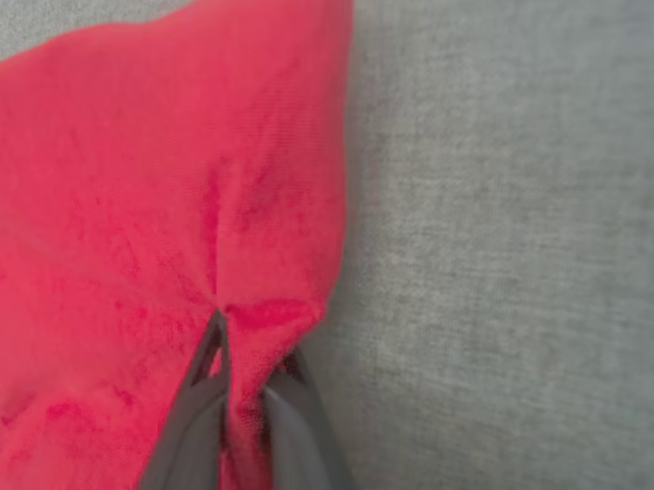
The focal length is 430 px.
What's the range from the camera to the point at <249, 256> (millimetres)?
78 millimetres

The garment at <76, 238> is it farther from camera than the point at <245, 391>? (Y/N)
Y

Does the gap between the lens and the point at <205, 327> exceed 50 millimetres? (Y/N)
Y

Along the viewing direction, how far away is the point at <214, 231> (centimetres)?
8.2 centimetres

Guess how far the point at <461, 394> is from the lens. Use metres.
0.080 metres

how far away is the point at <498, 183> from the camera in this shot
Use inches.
3.0 inches

